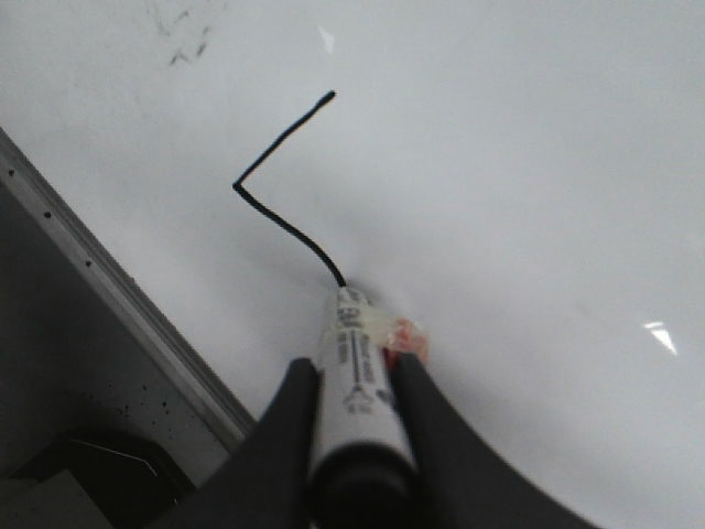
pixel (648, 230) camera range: 16 centimeters
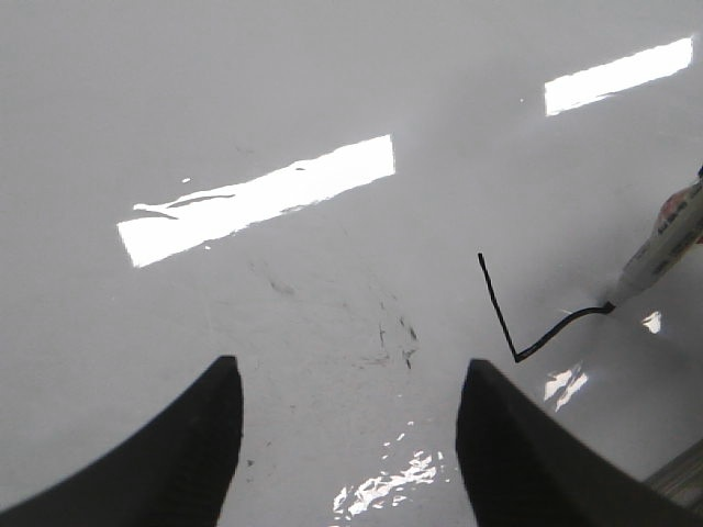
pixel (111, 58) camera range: 27 centimeters
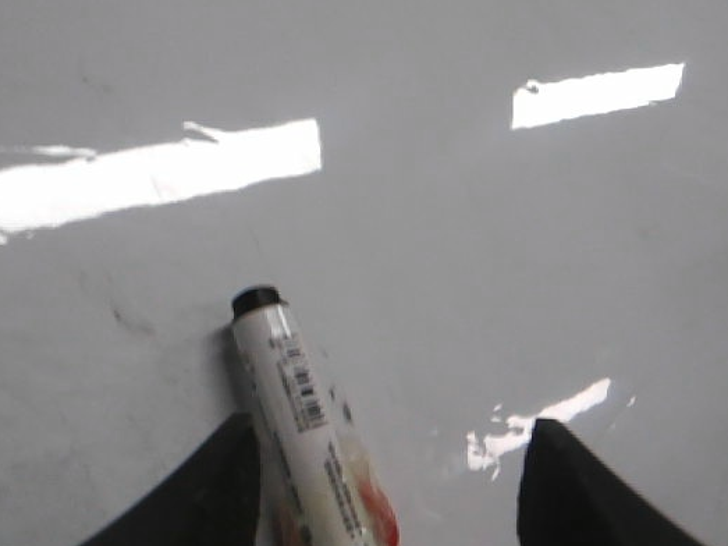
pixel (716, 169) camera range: 33 centimeters
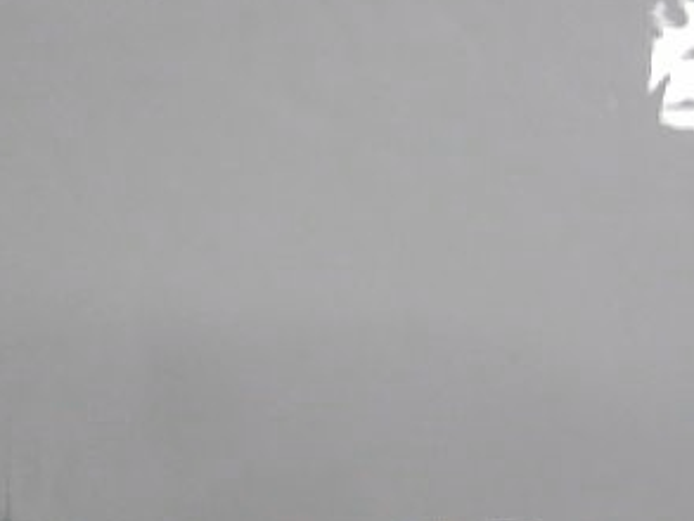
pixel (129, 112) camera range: 23 centimeters
